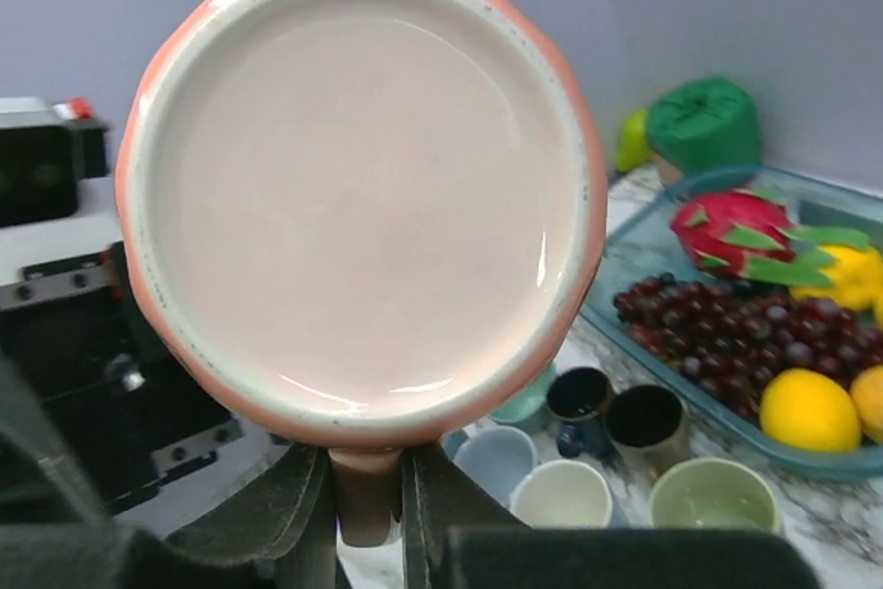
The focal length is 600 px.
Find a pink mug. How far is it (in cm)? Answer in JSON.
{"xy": [360, 182], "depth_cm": 8.9}
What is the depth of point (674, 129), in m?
0.695
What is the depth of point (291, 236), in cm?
9.1
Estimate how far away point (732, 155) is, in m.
0.691
